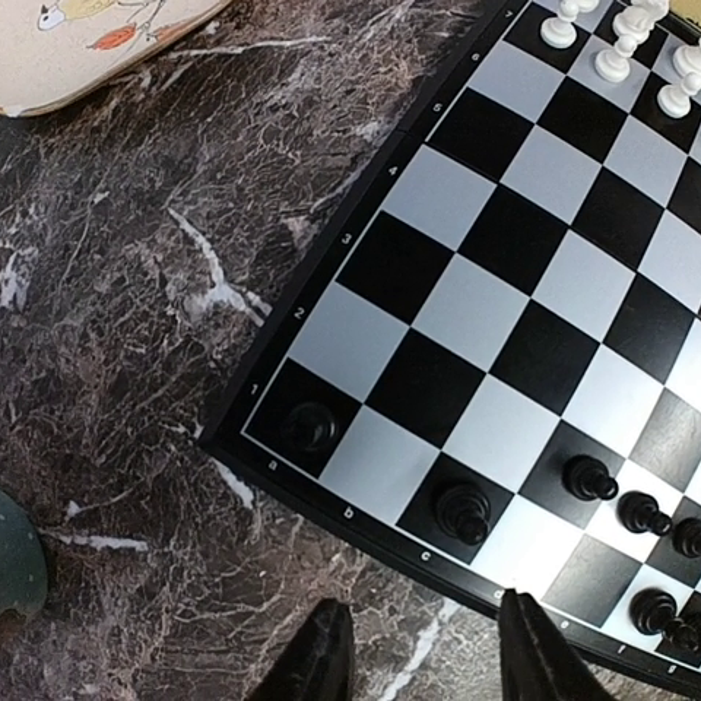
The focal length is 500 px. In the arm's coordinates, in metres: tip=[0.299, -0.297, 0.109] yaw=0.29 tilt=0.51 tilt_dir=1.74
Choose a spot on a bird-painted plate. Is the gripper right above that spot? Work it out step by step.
Bird-painted plate: at (37, 54)
Spot straight below the gripper: (411, 525)
Offset right in the picture ≈ -0.199 m
Offset up in the picture ≈ 0.226 m
Picture right, in the arm's axes = (cos(yaw), sin(yaw)) = (cos(0.29), sin(0.29)) = (0.958, 0.286)
Picture up, in the arm's axes = (-sin(yaw), cos(yaw)) = (-0.286, 0.958)
Move = offset right × picture right + offset up × picture up = -0.199 × (0.958, 0.286) + 0.226 × (-0.286, 0.958) = (-0.255, 0.160) m
Goal = tip + move = (0.299, -0.297) + (-0.255, 0.160) = (0.044, -0.137) m
Length of the move = √((-0.255)² + 0.160²) = 0.301 m
Lined up (within 0.02 m)? 0.301 ≥ 0.02, so no
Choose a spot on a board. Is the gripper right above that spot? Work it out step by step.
Board: at (546, 284)
Spot straight below the gripper: (411, 525)
Offset right in the picture ≈ 0.050 m
Offset up in the picture ≈ 0.085 m
Picture right, in the arm's axes = (cos(yaw), sin(yaw)) = (cos(0.29), sin(0.29)) = (0.958, 0.286)
Picture up, in the arm's axes = (-sin(yaw), cos(yaw)) = (-0.286, 0.958)
Move = offset right × picture right + offset up × picture up = 0.050 × (0.958, 0.286) + 0.085 × (-0.286, 0.958) = (0.024, 0.096) m
Goal = tip + move = (0.299, -0.297) + (0.024, 0.096) = (0.323, -0.201) m
Length of the move = √(0.024² + 0.096²) = 0.099 m
Lined up (within 0.02 m)? 0.099 ≥ 0.02, so no
